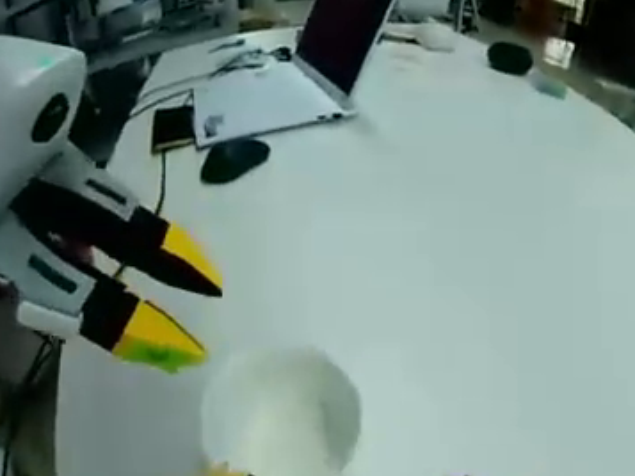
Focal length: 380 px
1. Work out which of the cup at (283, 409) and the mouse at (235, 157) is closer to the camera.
cup
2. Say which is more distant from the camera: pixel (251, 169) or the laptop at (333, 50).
laptop at (333, 50)
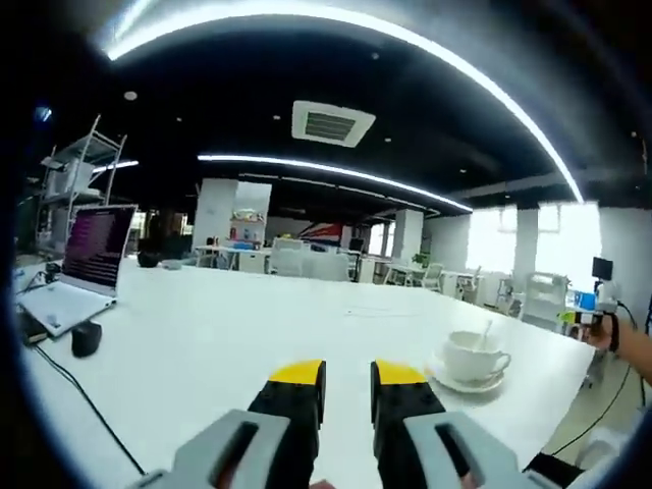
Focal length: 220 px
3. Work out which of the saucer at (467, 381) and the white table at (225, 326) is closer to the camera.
saucer
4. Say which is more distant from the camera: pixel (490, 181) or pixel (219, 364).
pixel (490, 181)
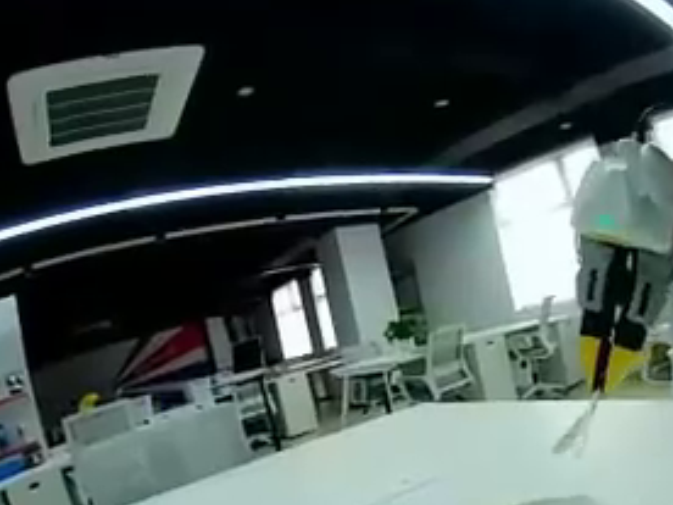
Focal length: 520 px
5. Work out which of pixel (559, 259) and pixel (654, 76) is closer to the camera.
pixel (654, 76)
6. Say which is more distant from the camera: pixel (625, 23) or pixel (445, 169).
pixel (445, 169)
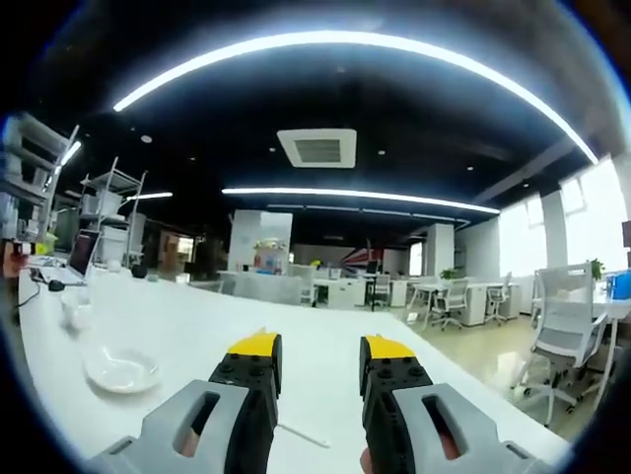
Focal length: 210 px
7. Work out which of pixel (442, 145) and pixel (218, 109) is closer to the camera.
pixel (218, 109)
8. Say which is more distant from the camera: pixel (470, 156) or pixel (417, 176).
pixel (417, 176)
